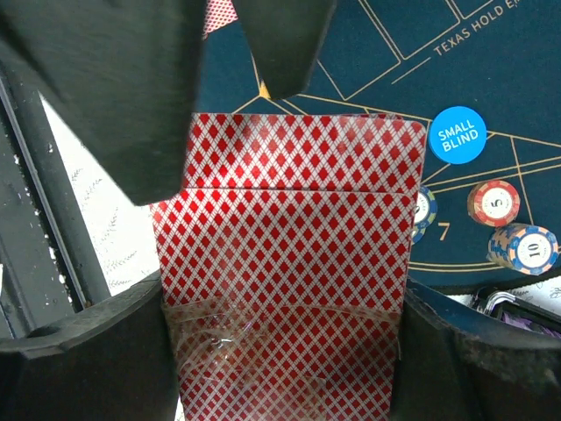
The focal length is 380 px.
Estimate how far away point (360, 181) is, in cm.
9.0
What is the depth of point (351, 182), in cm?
9.0
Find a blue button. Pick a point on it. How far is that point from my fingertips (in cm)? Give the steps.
Where the fingertips would meet: at (279, 261), depth ≈ 14.9 cm
Blue button: at (457, 136), depth ≈ 33.1 cm
Ahead = object depth - fingertip depth = 33.1 - 14.9 = 18.2 cm
Right of the fingertips ≈ 15.5 cm
Down from the fingertips ≈ -8.7 cm
Distance = sqrt(ahead^2 + right^2 + down^2) = sqrt(18.2^2 + 15.5^2 + (-8.7)^2) = 25.4 cm
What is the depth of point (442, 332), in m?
0.073
